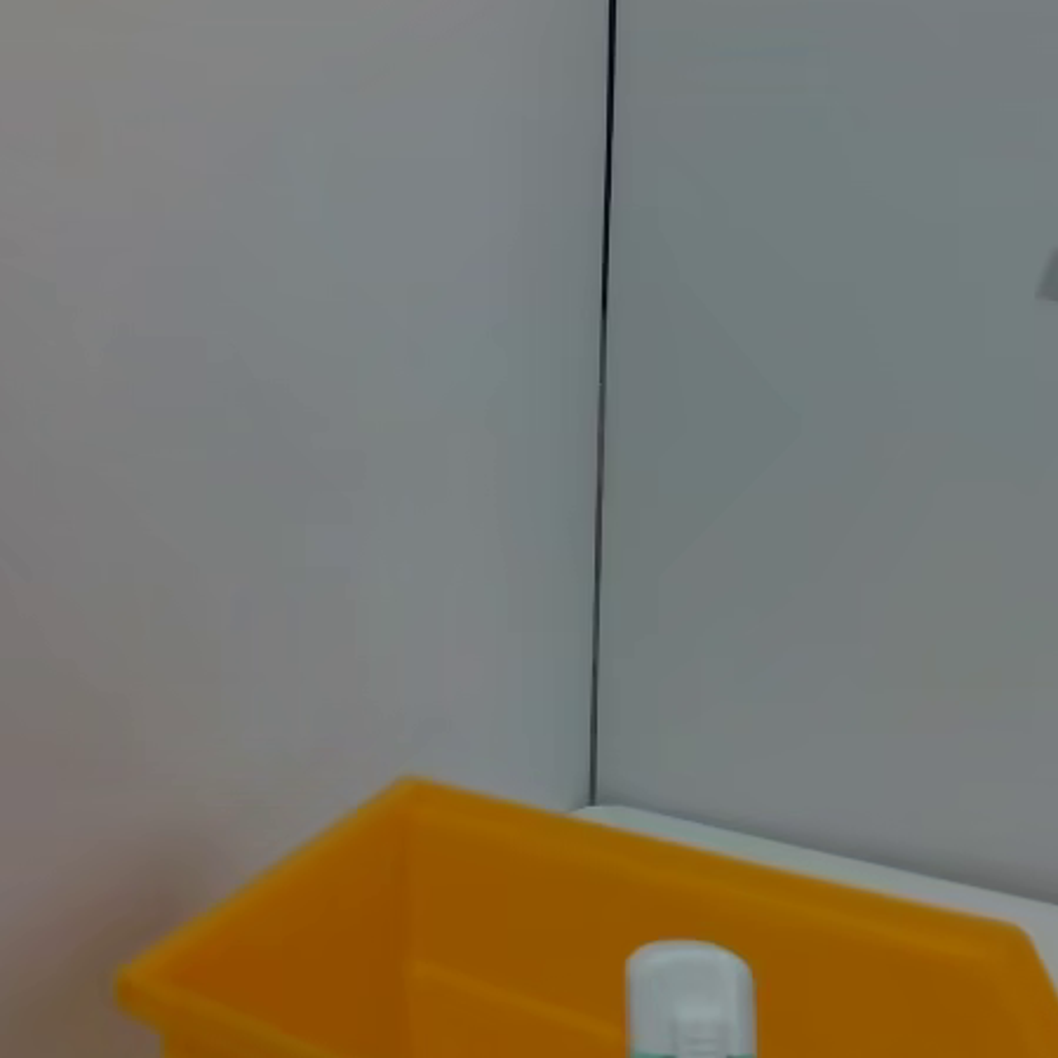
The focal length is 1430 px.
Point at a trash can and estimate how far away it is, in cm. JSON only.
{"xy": [546, 972], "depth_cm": 43.0}
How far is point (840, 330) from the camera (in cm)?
61.3
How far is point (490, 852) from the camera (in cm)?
43.3
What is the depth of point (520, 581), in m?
0.635
